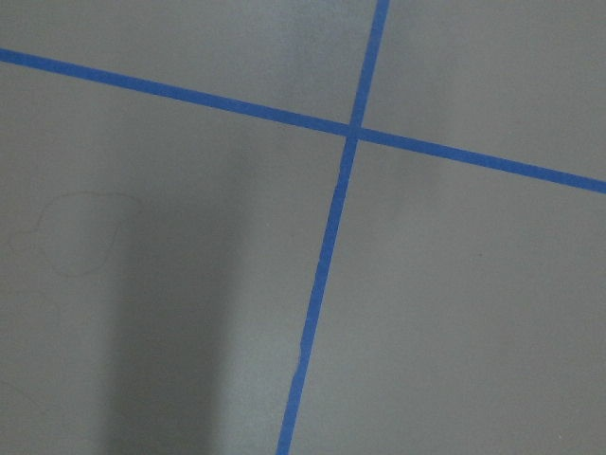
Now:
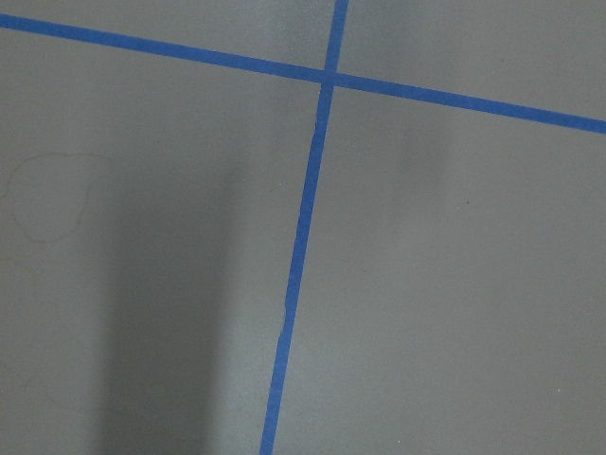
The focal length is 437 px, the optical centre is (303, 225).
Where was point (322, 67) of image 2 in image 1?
[347, 122]
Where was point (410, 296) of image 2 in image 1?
[421, 342]
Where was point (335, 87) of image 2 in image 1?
[359, 141]
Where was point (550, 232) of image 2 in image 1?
[556, 287]
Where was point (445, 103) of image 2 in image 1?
[461, 161]
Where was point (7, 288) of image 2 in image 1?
[31, 320]
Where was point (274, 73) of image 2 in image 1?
[301, 125]
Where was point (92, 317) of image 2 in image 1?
[113, 351]
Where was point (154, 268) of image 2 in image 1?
[177, 306]
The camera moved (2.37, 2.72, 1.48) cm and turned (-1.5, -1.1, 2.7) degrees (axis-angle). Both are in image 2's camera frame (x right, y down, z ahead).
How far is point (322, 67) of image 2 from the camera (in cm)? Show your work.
Same point in image 1: (347, 122)
Lens distortion: small
With the camera's turn undone = (347, 122) rotated by (1.5, 1.1, -2.7) degrees = (351, 107)
Disparity in y = 107 − 67 = 40 px
Pixels from centre = 107 − 225 = -118 px
Depth = (focal length × move down − pixels from centre × move ahead) / disparity = (437 × 2.72 − (-118) × 1.48) / 40 = (1188.64 − (-174.64)) / 40 = 1363.28 / 40 = 34.1 cm
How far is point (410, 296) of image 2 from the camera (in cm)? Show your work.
Same point in image 1: (421, 342)
Lens distortion: small
With the camera's turn undone = (421, 342) rotated by (1.5, 1.1, -2.7) degrees = (434, 325)
Disparity in y = 325 − 296 = 29 px
Pixels from centre = 325 − 225 = 100 px
Depth = (focal length × move down − pixels from centre × move ahead) / disparity = (437 × 2.72 − 100 × 1.48) / 29 = (1188.64 − 148) / 29 = 1040.64 / 29 = 35.9 cm
